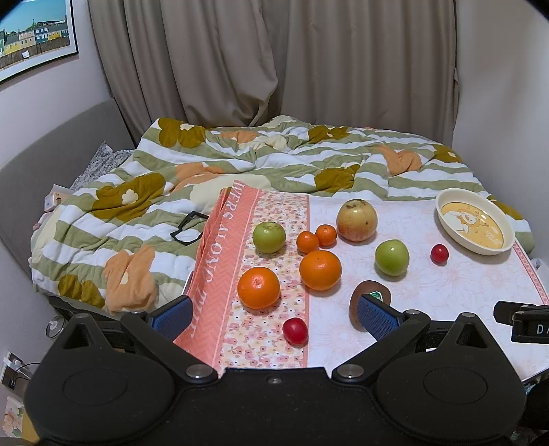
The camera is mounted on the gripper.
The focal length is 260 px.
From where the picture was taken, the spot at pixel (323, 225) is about 42.1 centimeters away.
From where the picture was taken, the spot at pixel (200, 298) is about 35.5 centimeters away.
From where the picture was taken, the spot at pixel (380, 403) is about 4.7 centimeters away.
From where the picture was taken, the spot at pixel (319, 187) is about 88.0 centimeters away.
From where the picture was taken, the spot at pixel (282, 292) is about 36.6 centimeters away.
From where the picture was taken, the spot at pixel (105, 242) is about 76.7 centimeters away.
